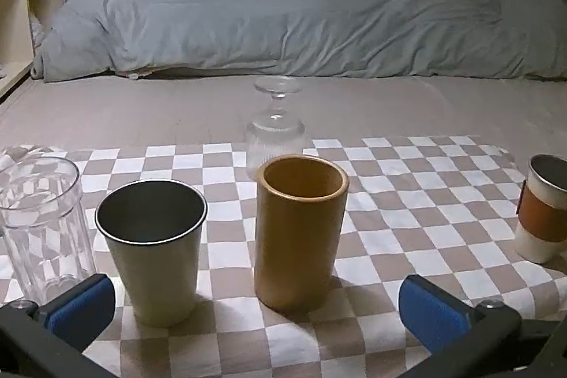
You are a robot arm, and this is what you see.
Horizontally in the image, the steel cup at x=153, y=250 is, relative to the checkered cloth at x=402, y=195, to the left.
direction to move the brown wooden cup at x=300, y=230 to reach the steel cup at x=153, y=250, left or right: left
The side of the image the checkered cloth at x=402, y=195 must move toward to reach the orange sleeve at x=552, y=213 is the right.
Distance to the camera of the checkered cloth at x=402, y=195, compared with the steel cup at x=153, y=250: farther.
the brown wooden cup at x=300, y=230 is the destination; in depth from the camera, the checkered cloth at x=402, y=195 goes closer
